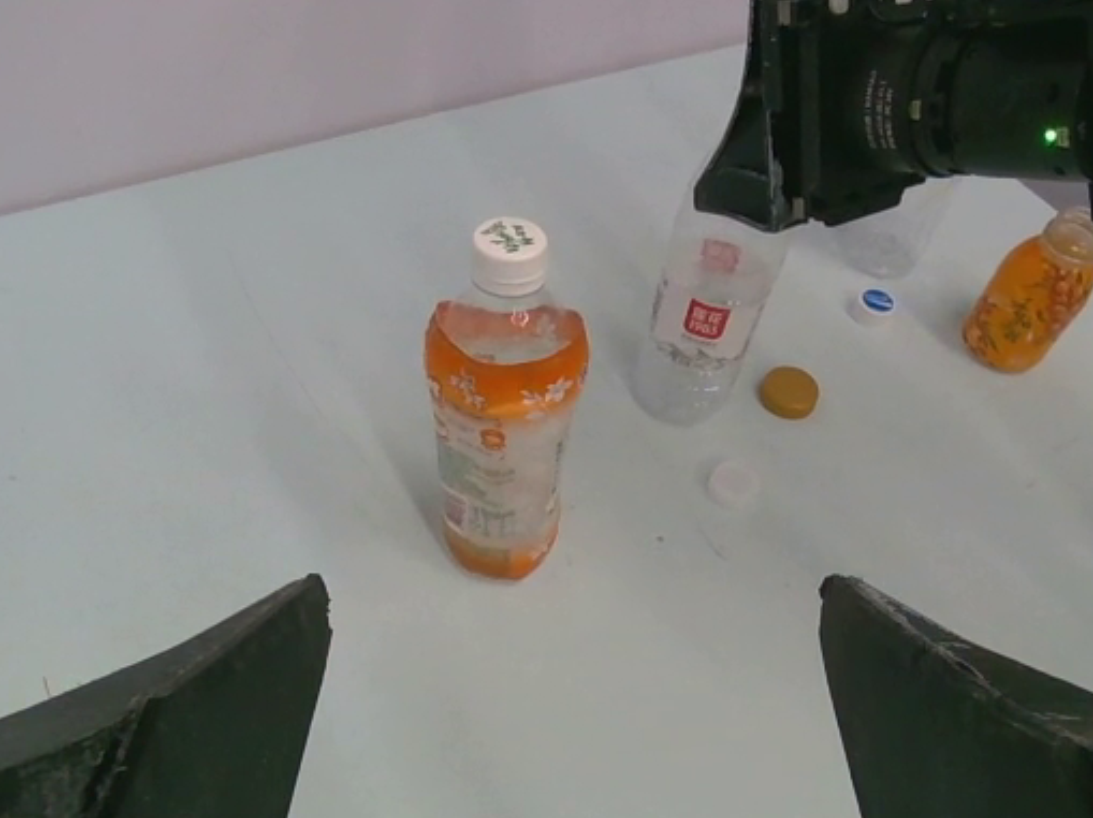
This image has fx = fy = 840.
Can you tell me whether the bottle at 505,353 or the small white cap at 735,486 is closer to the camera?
The bottle.

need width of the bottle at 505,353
6.3 cm.

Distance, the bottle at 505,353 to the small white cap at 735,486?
23.6 cm.

